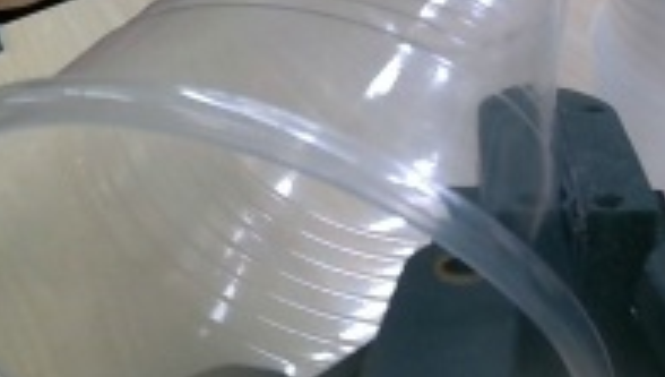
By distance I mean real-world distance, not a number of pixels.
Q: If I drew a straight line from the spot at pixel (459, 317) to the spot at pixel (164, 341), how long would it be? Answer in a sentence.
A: A string stretched from the spot at pixel (459, 317) to the spot at pixel (164, 341) would measure 85 millimetres.
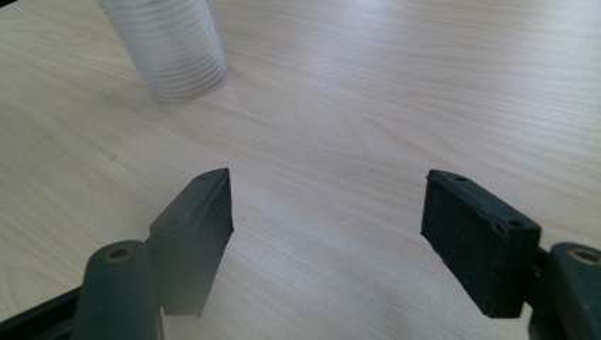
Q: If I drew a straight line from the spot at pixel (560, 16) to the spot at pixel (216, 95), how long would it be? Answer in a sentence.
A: A string stretched from the spot at pixel (560, 16) to the spot at pixel (216, 95) would measure 293 millimetres.
